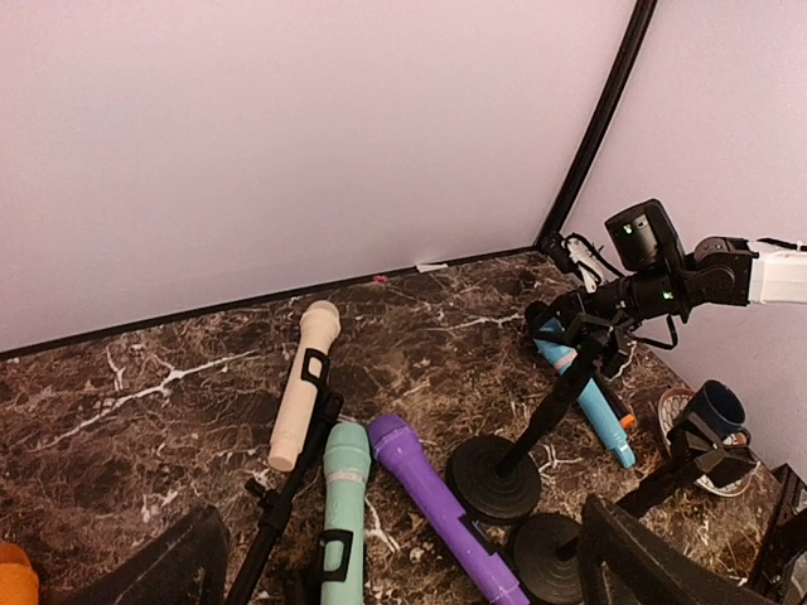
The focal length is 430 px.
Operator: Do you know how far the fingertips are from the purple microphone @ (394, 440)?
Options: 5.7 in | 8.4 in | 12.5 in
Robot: 12.5 in
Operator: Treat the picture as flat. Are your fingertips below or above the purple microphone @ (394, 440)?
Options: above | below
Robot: below
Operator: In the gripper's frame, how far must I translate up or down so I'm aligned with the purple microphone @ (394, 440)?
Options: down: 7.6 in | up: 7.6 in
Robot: down: 7.6 in
